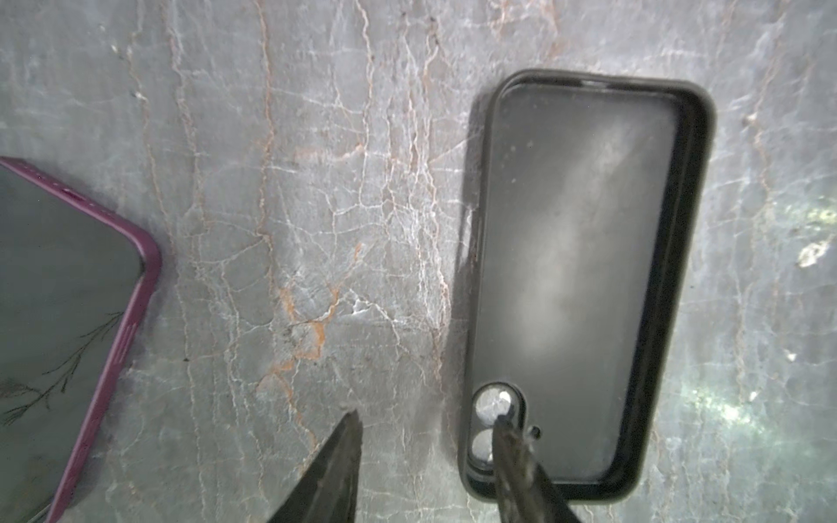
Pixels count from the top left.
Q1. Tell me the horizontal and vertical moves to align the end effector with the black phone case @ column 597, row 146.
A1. 0.062 metres to the right and 0.074 metres up should do it.

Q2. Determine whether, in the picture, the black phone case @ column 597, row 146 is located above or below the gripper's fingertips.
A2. In the picture, the black phone case @ column 597, row 146 is above the gripper's fingertips.

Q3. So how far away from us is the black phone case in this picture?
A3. 0.105 metres, roughly.

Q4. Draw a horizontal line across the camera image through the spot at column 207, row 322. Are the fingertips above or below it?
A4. The fingertips appear below the spot at column 207, row 322 in the camera image.

